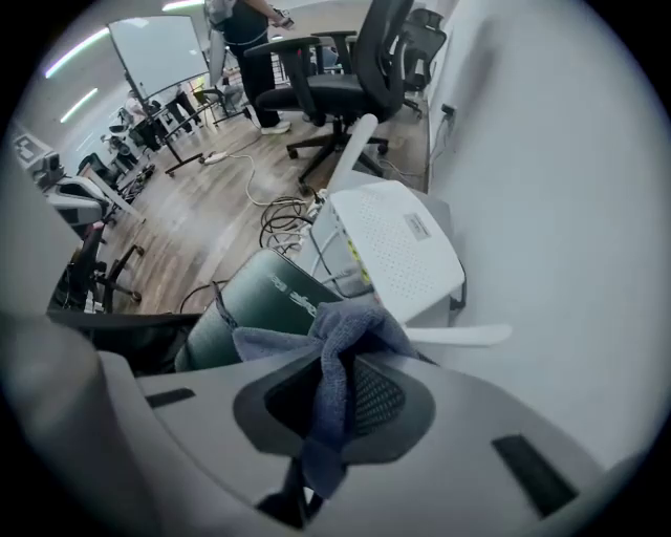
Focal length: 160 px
What's the distance to the white router near (393, 246) from the camera position, in inches? Approximately 6.6 inches
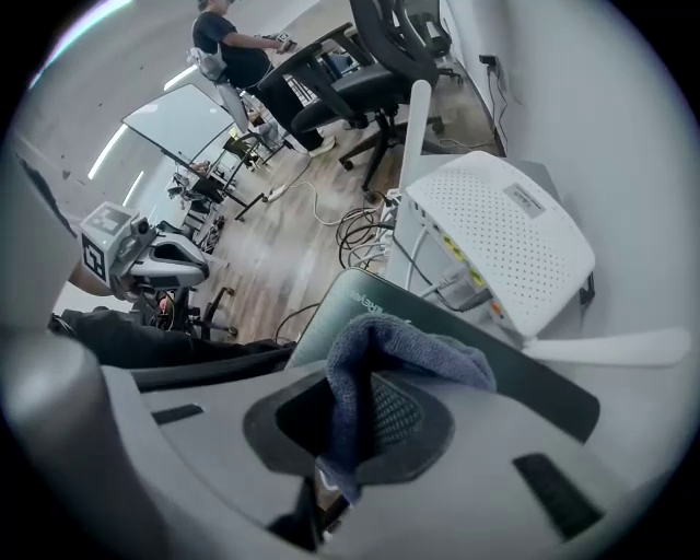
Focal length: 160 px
What's the distance to the cloth near (396, 352) from the camera position, in inches? Approximately 3.1 inches
